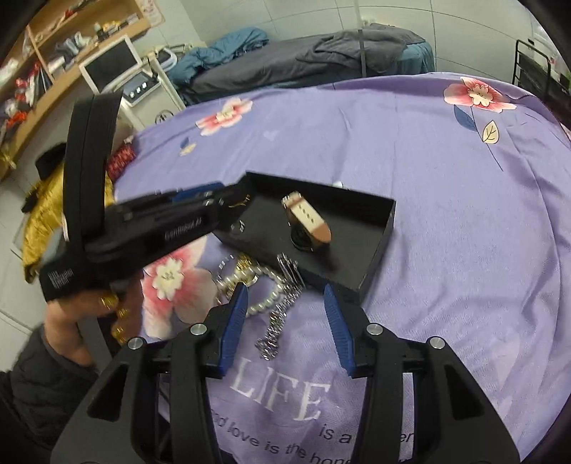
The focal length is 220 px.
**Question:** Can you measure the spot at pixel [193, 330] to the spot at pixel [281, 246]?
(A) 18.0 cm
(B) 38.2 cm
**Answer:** (A)

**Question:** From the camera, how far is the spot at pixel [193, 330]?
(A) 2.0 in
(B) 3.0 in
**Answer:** (B)

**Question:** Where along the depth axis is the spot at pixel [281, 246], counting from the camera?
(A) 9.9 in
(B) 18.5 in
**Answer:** (A)

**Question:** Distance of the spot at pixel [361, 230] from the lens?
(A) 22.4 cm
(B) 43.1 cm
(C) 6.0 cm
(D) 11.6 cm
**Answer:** (A)

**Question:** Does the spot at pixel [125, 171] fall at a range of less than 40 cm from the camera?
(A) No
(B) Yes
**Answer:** (A)

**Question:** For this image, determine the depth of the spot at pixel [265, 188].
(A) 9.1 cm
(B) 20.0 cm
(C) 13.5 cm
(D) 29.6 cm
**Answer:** (D)

